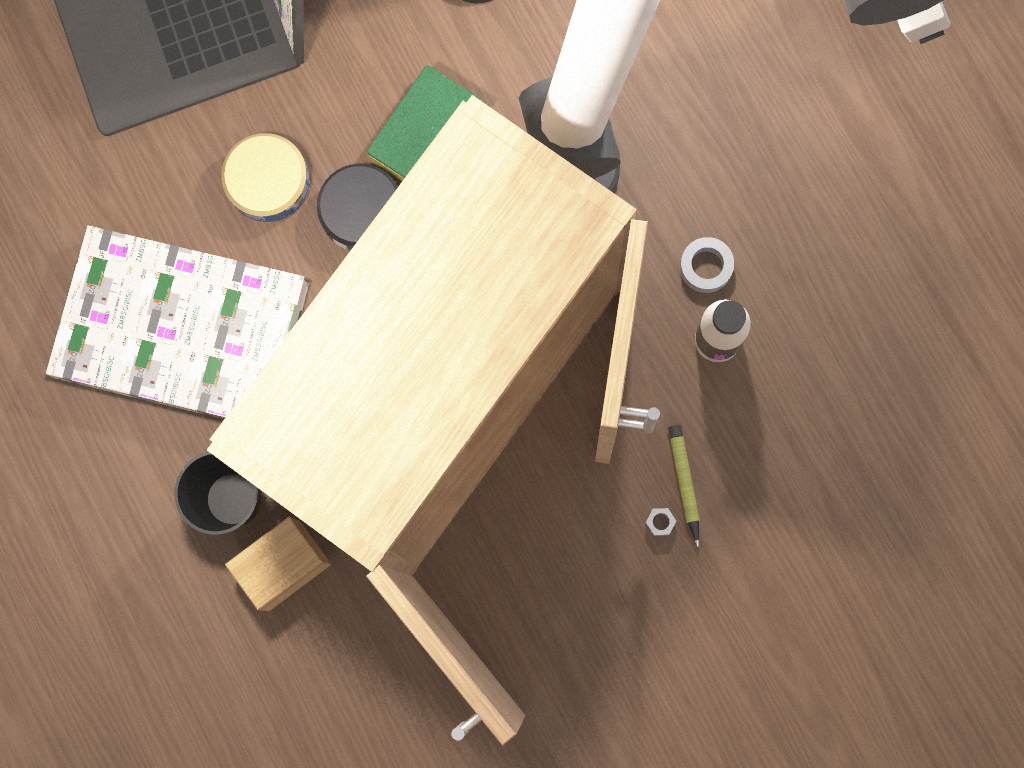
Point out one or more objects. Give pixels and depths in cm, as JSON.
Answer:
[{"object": "sponge", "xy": [416, 122], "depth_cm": 172.3}, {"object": "can", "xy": [352, 201], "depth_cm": 171.2}]

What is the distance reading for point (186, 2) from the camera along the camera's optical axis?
177.0 centimetres

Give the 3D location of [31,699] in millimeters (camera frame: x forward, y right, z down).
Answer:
(1688, -469, 308)

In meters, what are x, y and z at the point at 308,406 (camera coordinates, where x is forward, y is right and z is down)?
(1.408, -0.166, 0.018)

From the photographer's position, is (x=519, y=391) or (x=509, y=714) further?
(x=519, y=391)

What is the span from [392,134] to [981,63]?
23.57 inches

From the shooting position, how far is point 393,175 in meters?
1.75

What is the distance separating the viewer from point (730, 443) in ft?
5.58

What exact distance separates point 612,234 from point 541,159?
3.40 inches

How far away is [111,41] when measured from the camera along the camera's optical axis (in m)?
1.77

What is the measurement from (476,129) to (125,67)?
50.2 centimetres

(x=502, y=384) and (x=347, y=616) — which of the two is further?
(x=347, y=616)

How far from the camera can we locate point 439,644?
1.38 meters

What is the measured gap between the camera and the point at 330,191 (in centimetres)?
171.4

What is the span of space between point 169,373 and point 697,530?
0.54 metres

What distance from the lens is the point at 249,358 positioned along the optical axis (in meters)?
1.70

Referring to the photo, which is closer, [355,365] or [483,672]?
[355,365]

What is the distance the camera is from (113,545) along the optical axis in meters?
1.71
